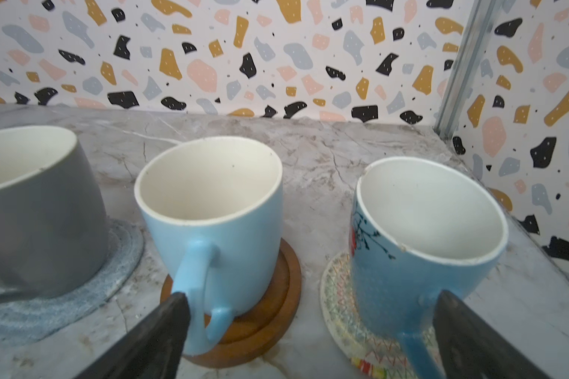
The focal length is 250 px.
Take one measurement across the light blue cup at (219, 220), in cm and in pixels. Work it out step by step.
Physical span ~ 11.7 cm
Endpoints: (195, 140), (248, 310)
Apparent span = sqrt((248 - 195)**2 + (310 - 140)**2) = 178 px
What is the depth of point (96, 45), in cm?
46.7
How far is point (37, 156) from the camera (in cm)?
19.3
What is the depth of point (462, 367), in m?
0.080
